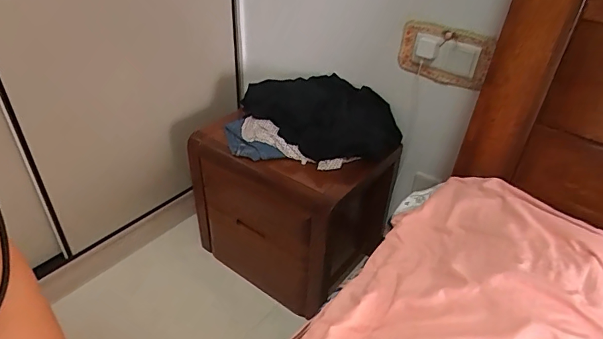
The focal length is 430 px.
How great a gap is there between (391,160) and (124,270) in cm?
107.4

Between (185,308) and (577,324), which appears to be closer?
(577,324)

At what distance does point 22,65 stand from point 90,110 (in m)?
0.312

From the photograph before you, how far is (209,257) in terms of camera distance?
1.596m

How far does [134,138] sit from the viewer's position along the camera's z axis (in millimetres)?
1515

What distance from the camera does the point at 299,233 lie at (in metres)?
1.198

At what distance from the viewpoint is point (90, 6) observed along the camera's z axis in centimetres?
161.8

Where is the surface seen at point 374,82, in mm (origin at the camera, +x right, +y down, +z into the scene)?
(241, -287, 1404)

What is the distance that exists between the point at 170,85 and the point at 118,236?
55.7 centimetres

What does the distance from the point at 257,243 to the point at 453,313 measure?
0.785m

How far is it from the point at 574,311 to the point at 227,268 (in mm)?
1161

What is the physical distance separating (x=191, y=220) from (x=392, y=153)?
836 mm

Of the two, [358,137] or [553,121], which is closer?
[553,121]

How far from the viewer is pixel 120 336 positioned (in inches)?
58.40

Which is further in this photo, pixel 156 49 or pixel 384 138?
pixel 156 49

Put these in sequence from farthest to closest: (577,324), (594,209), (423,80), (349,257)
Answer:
(349,257) > (423,80) > (594,209) > (577,324)

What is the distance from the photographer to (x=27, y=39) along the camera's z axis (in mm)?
1632

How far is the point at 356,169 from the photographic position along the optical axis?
122.6 centimetres

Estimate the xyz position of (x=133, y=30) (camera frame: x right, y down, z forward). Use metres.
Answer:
(-0.622, -0.516, 1.578)

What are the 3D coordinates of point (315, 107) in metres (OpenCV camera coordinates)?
(0.042, -0.190, 1.309)

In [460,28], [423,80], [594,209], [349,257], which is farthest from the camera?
[349,257]

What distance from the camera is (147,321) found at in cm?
152.5

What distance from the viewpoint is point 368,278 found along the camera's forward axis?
2.463 feet
